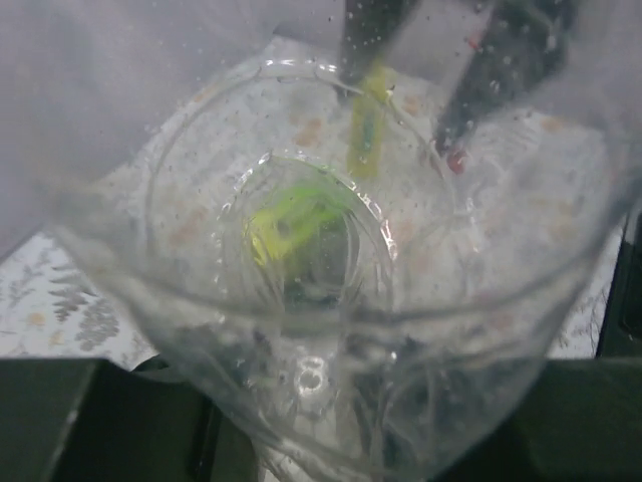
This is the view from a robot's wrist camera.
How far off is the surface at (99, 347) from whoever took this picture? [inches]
18.2 inches.
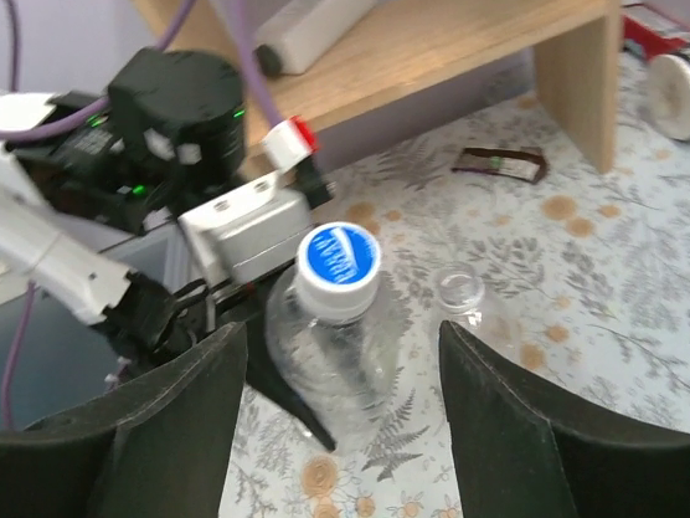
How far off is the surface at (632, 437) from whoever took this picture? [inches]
2.4 inches.
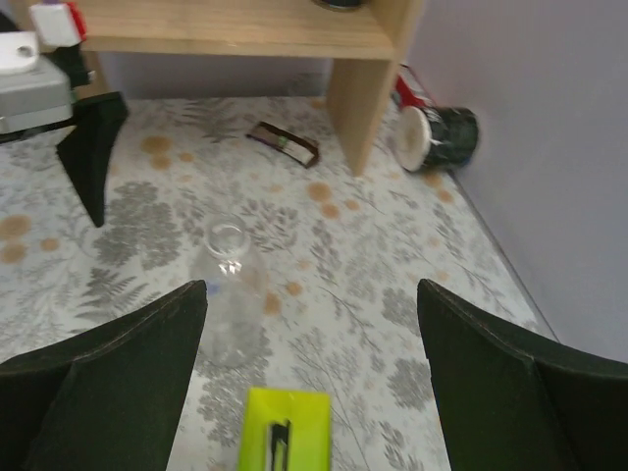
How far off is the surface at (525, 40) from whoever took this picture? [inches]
20.8 inches.
